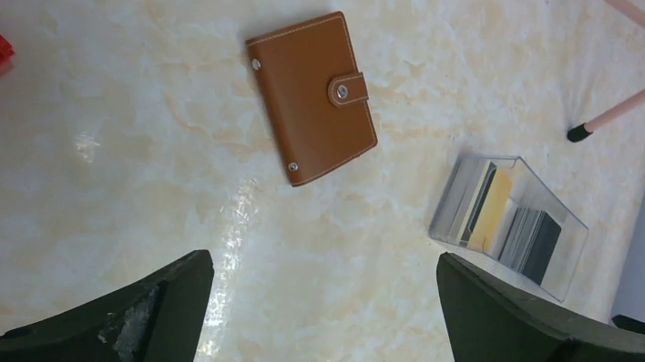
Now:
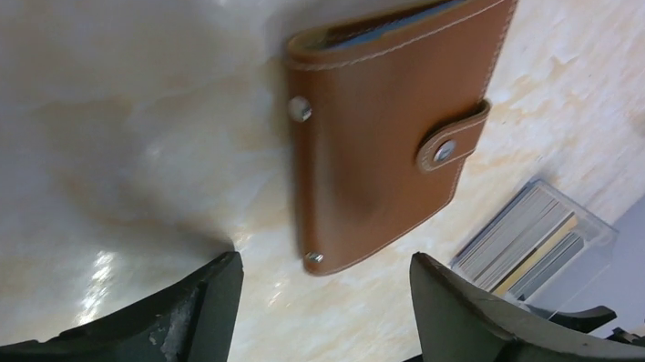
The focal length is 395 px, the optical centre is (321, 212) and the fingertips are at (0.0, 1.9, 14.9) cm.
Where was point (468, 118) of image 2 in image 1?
[349, 74]
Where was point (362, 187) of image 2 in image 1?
[303, 108]
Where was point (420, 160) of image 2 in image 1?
[330, 95]
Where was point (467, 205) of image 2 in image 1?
[409, 169]
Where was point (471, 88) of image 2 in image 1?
[346, 62]
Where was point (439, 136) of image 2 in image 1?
[334, 81]
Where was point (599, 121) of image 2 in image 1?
[489, 113]
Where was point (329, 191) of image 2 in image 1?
[286, 107]
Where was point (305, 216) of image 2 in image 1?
[279, 135]
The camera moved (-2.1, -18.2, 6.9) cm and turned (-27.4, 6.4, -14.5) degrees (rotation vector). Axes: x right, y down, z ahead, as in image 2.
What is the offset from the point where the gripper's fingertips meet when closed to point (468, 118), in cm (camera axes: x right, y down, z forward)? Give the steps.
Match in image 1: (349, 74)
Lens distortion: small
Without the rotation = (349, 74) rotated by (27.4, -6.4, 14.5) degrees = (382, -189)
Shift in y = -189 - 118 = -307 px
Pixels from centre = -189 - 212 = -401 px
Depth = (focal length × move down - pixels from centre × move ahead) / shift = (395 × (-18.2) - (-401) × 6.9) / (-307) = (-7189 - (-2766.9)) / (-307) = -4422.1 / (-307) = 14.4 cm
Right of the camera = (x - centre x) × depth / focal length = (468 - 321) × 14.4 / 395 = 5.4 cm
Down from the camera = (y - centre y) × depth / focal length = (118 - 212) × 14.4 / 395 = -3.4 cm
From the fingertips = (right, down, depth) - fingertips = (5.4, -3.4, 14.4) - (0.0, 1.9, 14.9) = (5.4, -5.3, -0.5) cm
Would the fingertips close on that exact spot? no
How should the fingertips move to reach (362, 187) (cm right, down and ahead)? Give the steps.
Match in image 1: (303, 108)
Lens distortion: small
Without the rotation = (303, 108) rotated by (27.4, -6.4, 14.5) degrees = (310, -154)
Shift in y = -154 - 187 = -341 px
Pixels from centre = -154 - 212 = -366 px
Depth = (focal length × move down - pixels from centre × move ahead) / shift = (395 × (-18.2) - (-366) × 6.9) / (-341) = (-7189 - (-2525.4)) / (-341) = -4663.6 / (-341) = 13.7 cm
Right of the camera = (x - centre x) × depth / focal length = (362 - 321) × 13.7 / 395 = 1.4 cm
Down from the camera = (y - centre y) × depth / focal length = (187 - 212) × 13.7 / 395 = -0.9 cm
From the fingertips = (right, down, depth) - fingertips = (1.4, -0.9, 13.7) - (0.0, 1.9, 14.9) = (1.4, -2.8, -1.2) cm
Would the fingertips close on that exact spot? no
